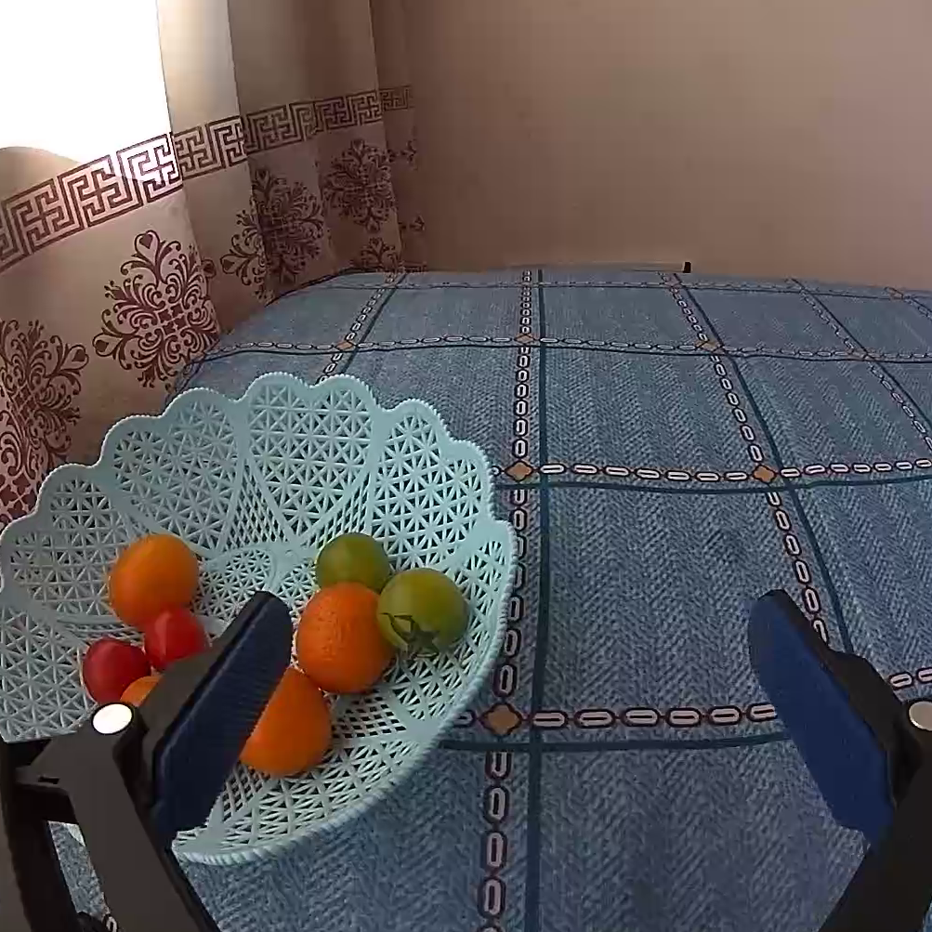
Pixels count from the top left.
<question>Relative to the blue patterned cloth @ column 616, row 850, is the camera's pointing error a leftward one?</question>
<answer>yes</answer>
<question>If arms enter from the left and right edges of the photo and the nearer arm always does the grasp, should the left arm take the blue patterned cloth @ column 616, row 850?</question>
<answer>no</answer>
